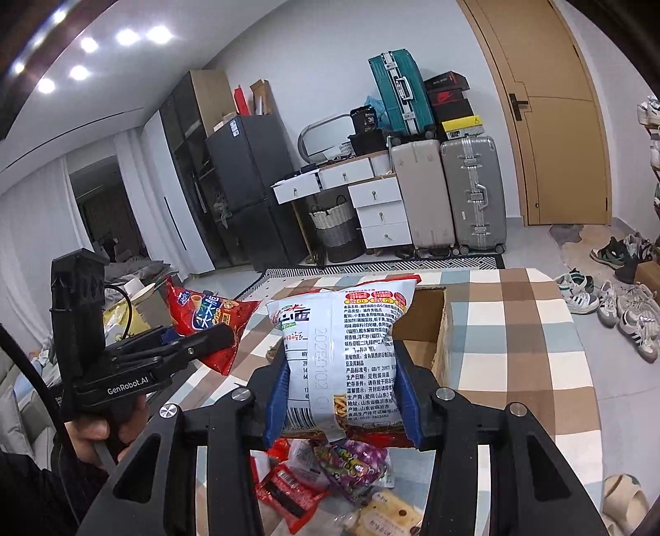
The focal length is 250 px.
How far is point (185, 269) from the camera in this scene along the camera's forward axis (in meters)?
3.750

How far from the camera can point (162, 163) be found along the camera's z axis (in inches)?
109.23

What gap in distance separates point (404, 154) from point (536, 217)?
57.71 inches

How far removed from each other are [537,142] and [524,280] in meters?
2.093

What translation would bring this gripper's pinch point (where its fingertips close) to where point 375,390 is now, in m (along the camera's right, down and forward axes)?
(0.013, 0.008, -0.030)

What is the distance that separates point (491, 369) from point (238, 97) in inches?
128.75

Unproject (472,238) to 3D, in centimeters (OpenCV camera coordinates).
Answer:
(99.9, -35.3, 173.2)

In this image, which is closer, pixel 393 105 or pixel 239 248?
pixel 393 105

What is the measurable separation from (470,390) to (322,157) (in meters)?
2.540

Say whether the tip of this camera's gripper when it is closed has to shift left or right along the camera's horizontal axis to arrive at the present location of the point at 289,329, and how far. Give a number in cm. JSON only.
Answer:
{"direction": "left", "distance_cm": 2.5}

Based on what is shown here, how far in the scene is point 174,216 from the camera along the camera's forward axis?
3221mm

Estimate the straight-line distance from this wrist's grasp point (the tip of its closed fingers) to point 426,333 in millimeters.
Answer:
330

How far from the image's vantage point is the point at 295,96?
212.3cm

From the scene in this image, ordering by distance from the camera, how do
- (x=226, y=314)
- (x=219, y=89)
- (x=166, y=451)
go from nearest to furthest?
1. (x=166, y=451)
2. (x=226, y=314)
3. (x=219, y=89)

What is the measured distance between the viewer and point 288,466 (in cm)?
23.8

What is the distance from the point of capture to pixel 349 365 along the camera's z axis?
0.334ft

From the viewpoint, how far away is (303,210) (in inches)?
97.20

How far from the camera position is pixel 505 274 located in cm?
53.6

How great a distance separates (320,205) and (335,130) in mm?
809

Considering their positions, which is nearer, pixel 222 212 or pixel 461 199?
pixel 461 199

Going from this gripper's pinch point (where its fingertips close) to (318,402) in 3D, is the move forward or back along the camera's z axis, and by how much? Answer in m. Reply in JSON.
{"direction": "back", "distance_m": 0.031}

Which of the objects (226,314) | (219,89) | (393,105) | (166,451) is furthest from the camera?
(219,89)

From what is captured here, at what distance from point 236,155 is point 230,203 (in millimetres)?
588

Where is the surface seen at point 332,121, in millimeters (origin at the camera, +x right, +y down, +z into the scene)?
(-95, -1629, 2139)

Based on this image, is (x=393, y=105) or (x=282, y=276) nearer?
(x=393, y=105)

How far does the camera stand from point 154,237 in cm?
322.8

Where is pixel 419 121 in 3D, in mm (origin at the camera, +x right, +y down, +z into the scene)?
(574, -1207, 1530)
